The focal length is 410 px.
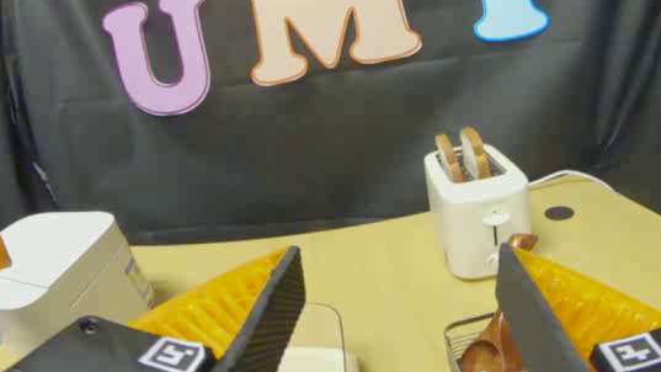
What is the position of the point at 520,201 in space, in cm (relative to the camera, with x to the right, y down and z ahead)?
(17.9, 2.4, 35.0)

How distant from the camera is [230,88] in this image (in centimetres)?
57.2

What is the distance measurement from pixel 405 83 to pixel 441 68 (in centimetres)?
6.0

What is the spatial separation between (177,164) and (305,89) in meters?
0.262

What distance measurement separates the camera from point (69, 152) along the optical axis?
630 mm

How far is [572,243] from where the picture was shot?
401 millimetres

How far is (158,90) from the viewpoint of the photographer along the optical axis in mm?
583

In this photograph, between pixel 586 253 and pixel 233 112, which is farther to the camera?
pixel 233 112

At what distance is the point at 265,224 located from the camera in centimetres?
67.7

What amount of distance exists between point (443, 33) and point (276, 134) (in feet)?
1.024

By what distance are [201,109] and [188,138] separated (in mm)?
60

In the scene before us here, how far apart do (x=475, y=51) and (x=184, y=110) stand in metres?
0.472

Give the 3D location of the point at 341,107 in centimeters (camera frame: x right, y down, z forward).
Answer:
(1.6, -13.3, 58.5)

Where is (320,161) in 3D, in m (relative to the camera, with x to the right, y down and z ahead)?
(-0.016, -0.042, 0.626)

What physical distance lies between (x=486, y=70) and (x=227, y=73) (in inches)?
15.86

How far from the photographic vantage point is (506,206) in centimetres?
35.1

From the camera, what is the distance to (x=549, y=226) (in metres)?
0.447

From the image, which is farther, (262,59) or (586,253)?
(262,59)

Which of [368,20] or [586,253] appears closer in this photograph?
[586,253]

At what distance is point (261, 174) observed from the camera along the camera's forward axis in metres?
0.635

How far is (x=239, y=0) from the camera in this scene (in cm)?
52.0
